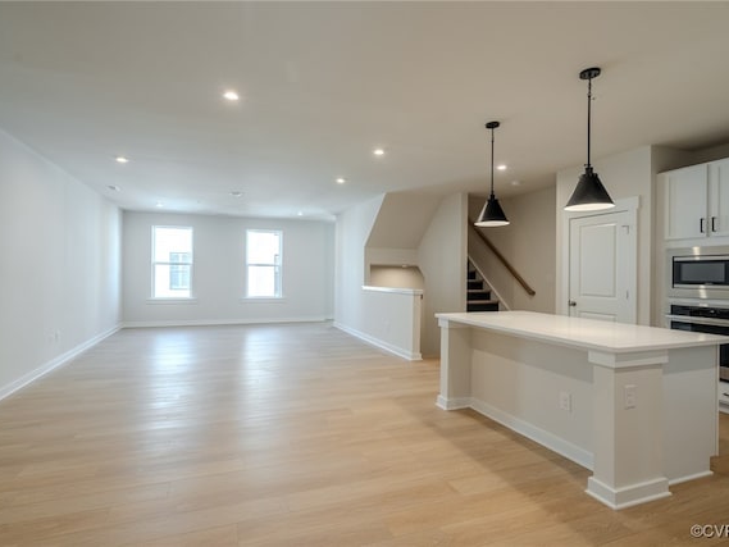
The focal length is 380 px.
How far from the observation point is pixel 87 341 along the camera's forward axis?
241 inches

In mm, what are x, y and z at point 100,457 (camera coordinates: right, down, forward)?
(-1794, 1253, 2558)

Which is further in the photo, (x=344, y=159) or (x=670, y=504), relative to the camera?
(x=344, y=159)

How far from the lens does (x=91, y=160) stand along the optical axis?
456 cm

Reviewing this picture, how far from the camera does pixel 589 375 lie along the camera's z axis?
8.22ft

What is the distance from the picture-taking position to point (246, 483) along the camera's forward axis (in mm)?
2261

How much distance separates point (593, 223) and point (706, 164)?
3.69 ft

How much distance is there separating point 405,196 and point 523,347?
392cm

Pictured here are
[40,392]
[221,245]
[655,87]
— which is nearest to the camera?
[655,87]

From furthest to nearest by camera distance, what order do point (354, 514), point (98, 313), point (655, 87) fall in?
point (98, 313), point (655, 87), point (354, 514)

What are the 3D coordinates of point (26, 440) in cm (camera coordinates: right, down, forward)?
(-254, 125, 282)

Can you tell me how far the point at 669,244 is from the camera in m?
3.90

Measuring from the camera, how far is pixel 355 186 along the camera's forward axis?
231 inches

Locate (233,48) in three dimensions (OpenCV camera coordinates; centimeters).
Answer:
(-77, -133, 223)

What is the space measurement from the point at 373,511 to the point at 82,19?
3015 mm

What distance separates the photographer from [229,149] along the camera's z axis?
4104mm

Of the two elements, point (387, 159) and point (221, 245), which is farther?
point (221, 245)

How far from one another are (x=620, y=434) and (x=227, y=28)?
122 inches

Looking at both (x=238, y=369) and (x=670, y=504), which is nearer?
(x=670, y=504)

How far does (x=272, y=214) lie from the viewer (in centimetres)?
875

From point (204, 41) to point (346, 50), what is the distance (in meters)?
0.82

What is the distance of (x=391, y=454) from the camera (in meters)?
2.66

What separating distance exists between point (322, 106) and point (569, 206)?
6.66ft
